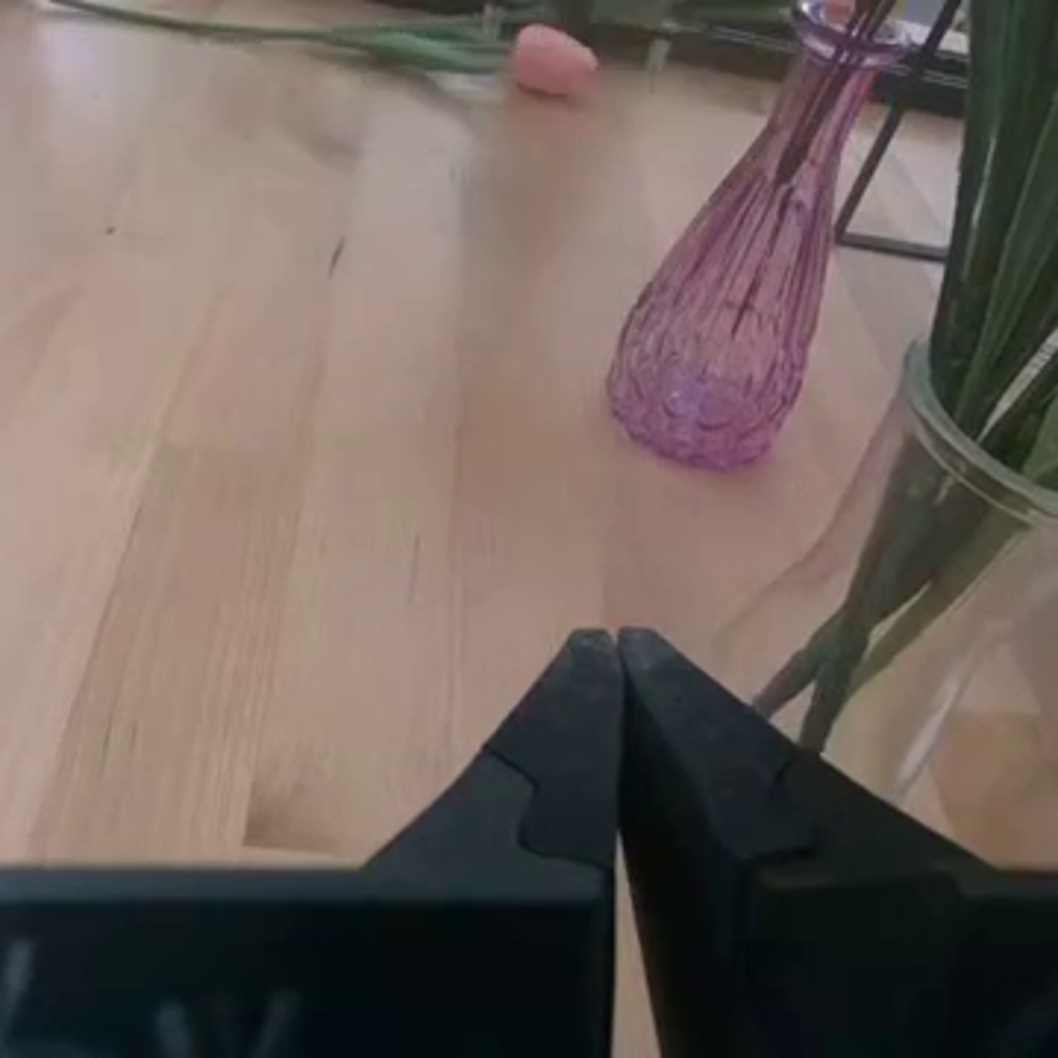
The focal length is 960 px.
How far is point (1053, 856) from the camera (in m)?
0.263
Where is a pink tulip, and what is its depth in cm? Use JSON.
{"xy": [551, 63], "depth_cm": 51.6}
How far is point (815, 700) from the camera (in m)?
0.196
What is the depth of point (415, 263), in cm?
39.4
